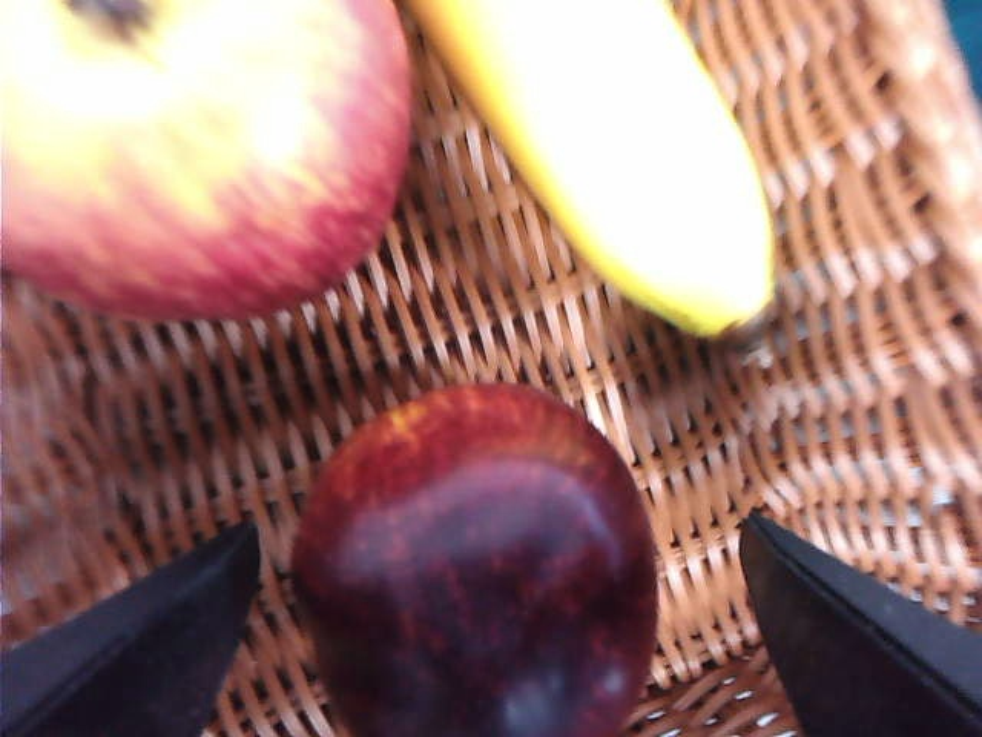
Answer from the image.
If you compare the glossy dark maroon plum and the red-yellow apple, the one nearest the gripper jaws is the glossy dark maroon plum.
